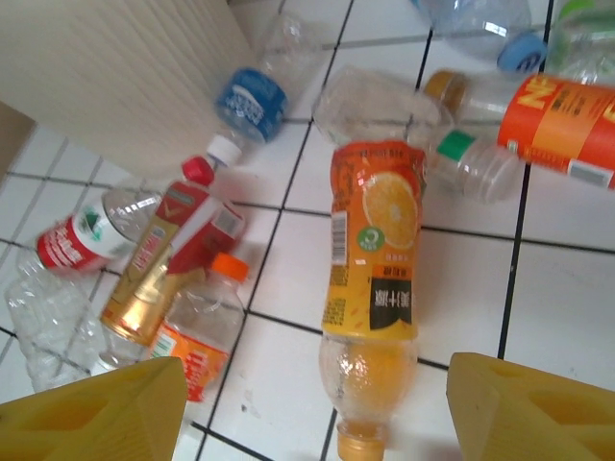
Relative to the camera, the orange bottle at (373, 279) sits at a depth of 0.227 meters.
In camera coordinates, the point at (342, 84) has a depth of 0.334 meters.
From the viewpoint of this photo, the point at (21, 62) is 0.272 meters away.
